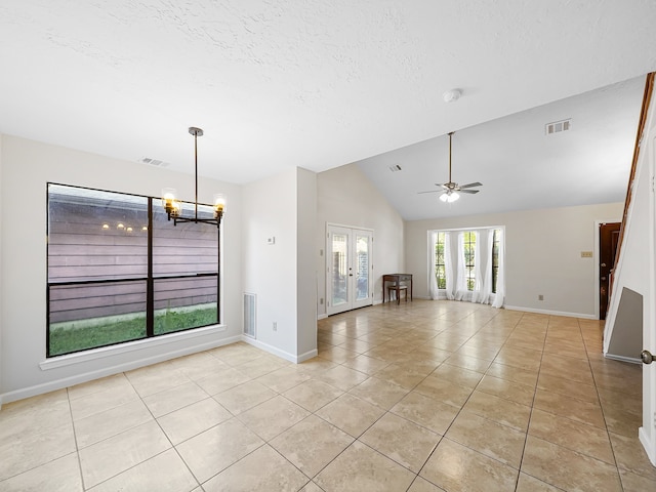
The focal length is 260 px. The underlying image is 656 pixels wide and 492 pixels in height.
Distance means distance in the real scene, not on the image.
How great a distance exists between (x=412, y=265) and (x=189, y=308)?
6682 millimetres

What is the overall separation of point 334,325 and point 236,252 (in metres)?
2.42

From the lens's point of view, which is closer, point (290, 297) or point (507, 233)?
point (290, 297)

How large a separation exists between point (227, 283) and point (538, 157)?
6091 mm

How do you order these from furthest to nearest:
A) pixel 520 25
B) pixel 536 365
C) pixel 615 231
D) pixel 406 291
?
1. pixel 406 291
2. pixel 615 231
3. pixel 536 365
4. pixel 520 25

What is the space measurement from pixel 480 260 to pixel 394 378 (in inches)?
230

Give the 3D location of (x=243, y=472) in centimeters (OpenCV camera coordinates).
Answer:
(-57, 152, 176)

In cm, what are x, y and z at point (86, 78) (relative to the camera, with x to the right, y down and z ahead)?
(-167, -116, 180)

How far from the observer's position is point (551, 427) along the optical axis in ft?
7.11

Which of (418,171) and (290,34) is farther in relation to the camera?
(418,171)

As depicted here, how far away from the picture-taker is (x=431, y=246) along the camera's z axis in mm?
8227

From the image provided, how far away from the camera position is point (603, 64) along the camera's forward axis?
1604mm

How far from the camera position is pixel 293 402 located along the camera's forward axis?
2576 millimetres

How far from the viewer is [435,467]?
69.9 inches

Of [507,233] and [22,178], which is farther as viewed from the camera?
[507,233]

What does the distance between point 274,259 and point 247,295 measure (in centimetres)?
95

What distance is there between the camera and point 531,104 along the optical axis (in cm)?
205

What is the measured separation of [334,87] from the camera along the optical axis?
189cm

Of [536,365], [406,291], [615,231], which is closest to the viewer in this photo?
[536,365]

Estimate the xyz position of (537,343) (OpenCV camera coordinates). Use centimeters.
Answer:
(334, 156, 416)

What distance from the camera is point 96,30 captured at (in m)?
1.41

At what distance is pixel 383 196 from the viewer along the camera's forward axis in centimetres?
761

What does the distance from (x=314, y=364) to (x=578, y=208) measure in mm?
6797
